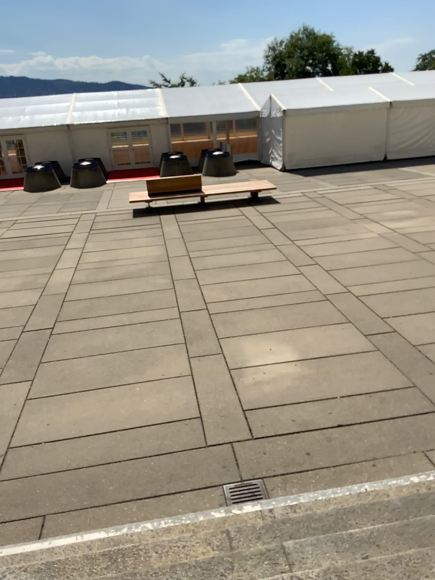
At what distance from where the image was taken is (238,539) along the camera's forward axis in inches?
108

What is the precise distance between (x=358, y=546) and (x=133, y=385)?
2964 millimetres

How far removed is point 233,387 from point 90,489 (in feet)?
5.53

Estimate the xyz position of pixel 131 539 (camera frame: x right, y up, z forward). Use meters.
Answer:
(-0.52, -1.56, 2.91)

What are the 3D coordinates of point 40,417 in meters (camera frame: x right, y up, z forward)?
(-1.66, -1.26, 4.51)

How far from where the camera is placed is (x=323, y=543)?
255cm

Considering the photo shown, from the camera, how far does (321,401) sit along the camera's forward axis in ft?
14.6

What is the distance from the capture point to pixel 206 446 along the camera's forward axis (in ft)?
13.0

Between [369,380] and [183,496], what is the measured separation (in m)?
2.13

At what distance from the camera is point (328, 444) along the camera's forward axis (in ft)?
12.8

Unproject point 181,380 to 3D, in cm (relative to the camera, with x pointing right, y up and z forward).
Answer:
(-37, -101, 497)

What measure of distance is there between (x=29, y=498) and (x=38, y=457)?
448 millimetres

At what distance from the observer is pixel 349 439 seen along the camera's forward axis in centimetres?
392

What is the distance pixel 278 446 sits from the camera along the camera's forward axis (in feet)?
12.8

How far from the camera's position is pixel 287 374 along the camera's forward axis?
4902mm

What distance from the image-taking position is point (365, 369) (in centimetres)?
480
